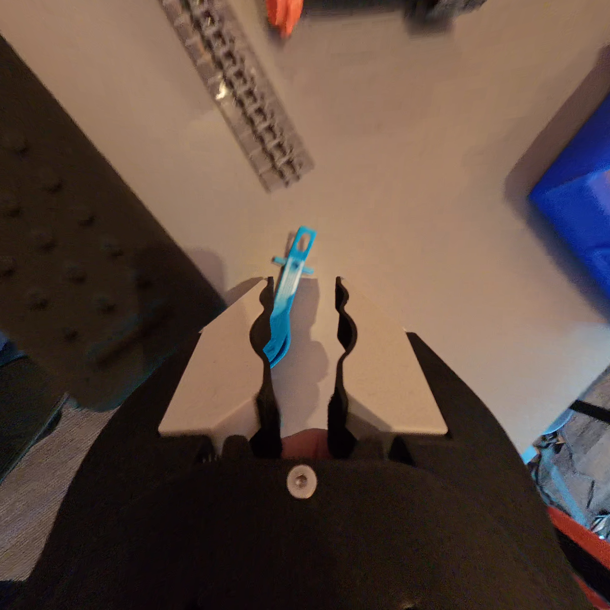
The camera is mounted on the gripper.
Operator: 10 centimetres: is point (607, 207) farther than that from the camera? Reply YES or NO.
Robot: YES
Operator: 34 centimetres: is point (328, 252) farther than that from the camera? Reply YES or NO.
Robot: NO
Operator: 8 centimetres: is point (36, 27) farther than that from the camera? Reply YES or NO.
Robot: YES
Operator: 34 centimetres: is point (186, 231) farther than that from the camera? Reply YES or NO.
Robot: NO
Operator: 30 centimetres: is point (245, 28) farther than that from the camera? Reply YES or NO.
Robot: NO
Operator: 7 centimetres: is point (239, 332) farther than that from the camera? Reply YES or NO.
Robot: YES
